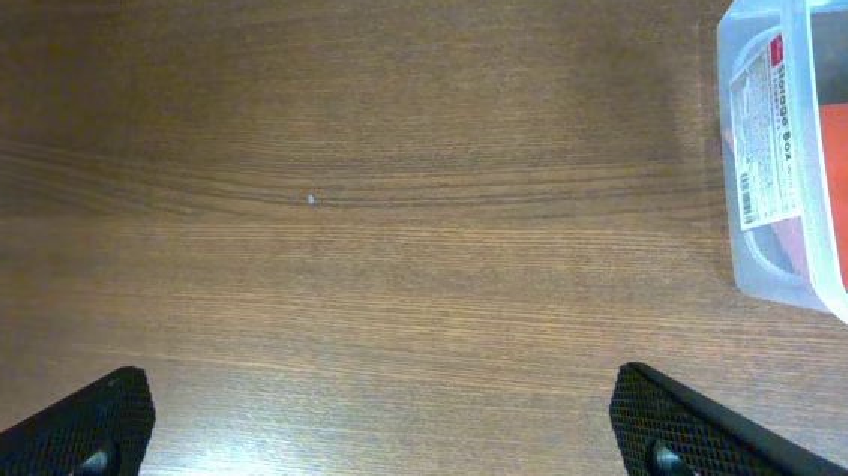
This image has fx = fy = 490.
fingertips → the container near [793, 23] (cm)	21.8
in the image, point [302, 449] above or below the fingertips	below
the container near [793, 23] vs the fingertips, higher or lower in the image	higher
